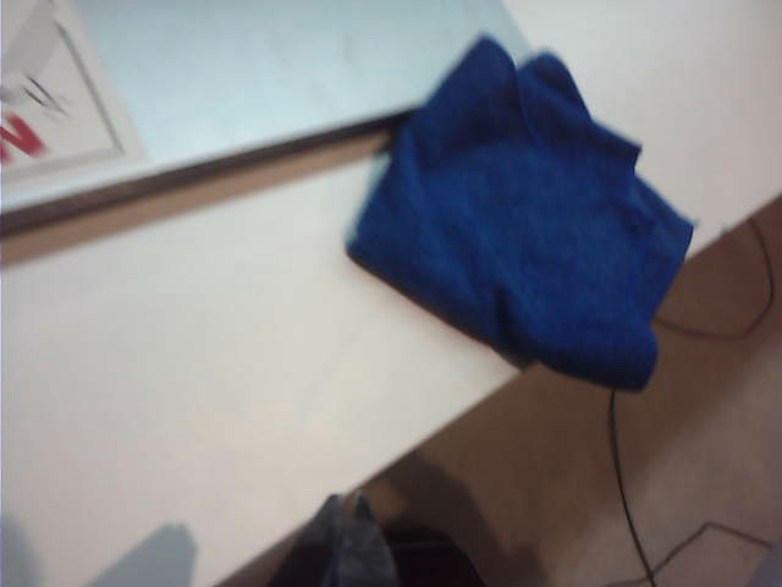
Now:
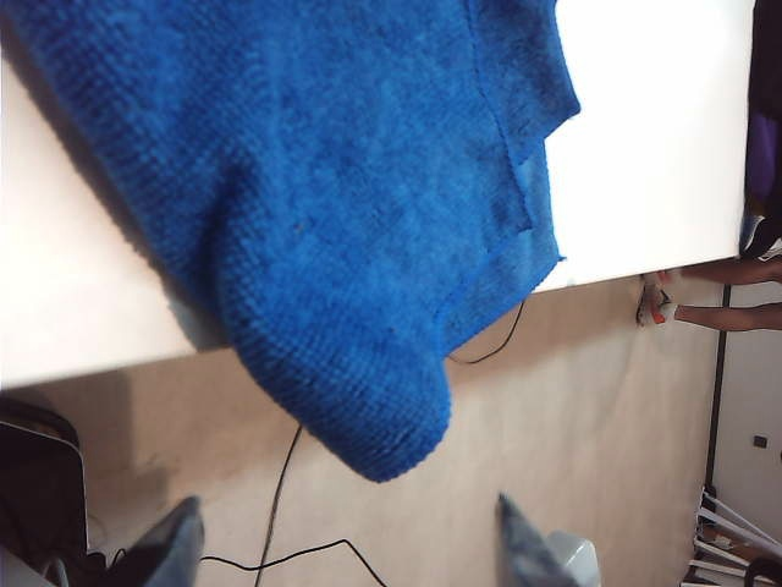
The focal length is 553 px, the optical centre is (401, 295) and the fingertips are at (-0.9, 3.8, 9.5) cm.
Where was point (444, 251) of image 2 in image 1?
[609, 266]
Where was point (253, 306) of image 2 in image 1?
[534, 334]
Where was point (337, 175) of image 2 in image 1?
[534, 266]
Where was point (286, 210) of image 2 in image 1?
[522, 294]
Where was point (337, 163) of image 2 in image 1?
[531, 261]
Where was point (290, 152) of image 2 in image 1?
[510, 270]
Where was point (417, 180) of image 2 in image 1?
[572, 244]
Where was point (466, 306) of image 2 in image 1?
[643, 284]
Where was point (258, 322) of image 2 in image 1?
[539, 339]
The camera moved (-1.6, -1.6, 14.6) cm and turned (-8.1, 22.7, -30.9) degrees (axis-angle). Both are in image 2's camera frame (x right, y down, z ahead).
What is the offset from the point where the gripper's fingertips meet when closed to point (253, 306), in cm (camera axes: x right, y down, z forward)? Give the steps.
Match in image 1: (534, 334)
Lens distortion: small
Without the rotation = (534, 334) rotated by (8.1, -22.7, 30.9) degrees = (304, 262)
Disparity in x = 304 - 253 = 51 px
Pixels from centre = 304 - 401 = -97 px
Depth = (focal length · move right - pixels from centre · move ahead) / disparity = (553 · (-1.6) - (-97) · 14.6) / 51 = (-884.8 - (-1416.2)) / 51 = 531.4 / 51 = 10.4 cm
Right of the camera = (x - centre x) · depth / focal length = (253 - 401) · 10.4 / 553 = -2.8 cm
Down from the camera = (y - centre y) · depth / focal length = (306 - 295) · 10.4 / 553 = 0.2 cm
Offset = (right, down, depth) - fingertips = (-2.8, 0.2, 10.4) - (-0.9, 3.8, 9.5) = (-1.9, -3.6, 0.9) cm
If I closed now, would that point be between the fingertips? no
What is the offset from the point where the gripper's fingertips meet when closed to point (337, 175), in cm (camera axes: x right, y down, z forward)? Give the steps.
Match in image 1: (534, 266)
Lens distortion: small
Without the rotation = (534, 266) rotated by (8.1, -22.7, 30.9) degrees = (339, 205)
Disparity in y = 205 - 175 = 30 px
Pixels from centre = 205 - 295 = -90 px
Depth = (focal length · move down - pixels from centre · move ahead) / disparity = (553 · (-1.6) - (-90) · 14.6) / 30 = (-884.8 - (-1314)) / 30 = 429.2 / 30 = 14.3 cm
Right of the camera = (x - centre x) · depth / focal length = (337 - 401) · 14.3 / 553 = -1.7 cm
Down from the camera = (y - centre y) · depth / focal length = (175 - 295) · 14.3 / 553 = -3.1 cm
Offset = (right, down, depth) - fingertips = (-1.7, -3.1, 14.3) - (-0.9, 3.8, 9.5) = (-0.8, -6.9, 4.8) cm
If I closed now, would that point be between the fingertips? no
